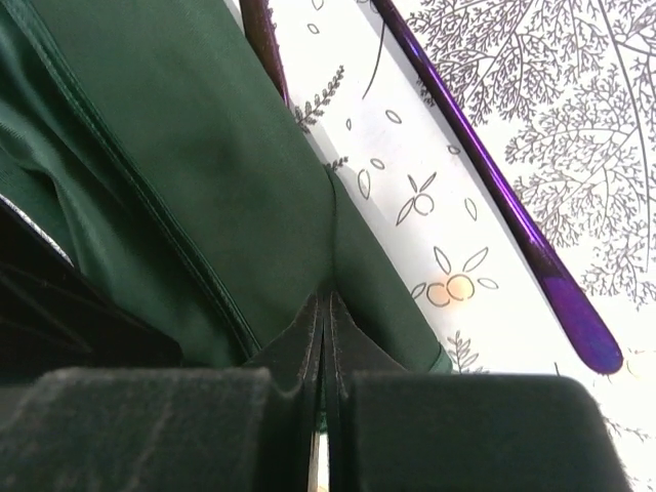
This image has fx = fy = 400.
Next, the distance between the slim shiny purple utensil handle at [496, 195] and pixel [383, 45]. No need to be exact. 6cm
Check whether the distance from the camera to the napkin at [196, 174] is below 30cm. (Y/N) Y
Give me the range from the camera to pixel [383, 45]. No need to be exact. 12cm
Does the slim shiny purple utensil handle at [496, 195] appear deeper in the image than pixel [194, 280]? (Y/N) N
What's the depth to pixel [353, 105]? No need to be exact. 13cm
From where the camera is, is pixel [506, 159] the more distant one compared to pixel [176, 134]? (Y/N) N
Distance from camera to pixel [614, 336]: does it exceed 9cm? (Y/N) Y
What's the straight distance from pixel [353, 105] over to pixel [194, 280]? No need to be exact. 9cm
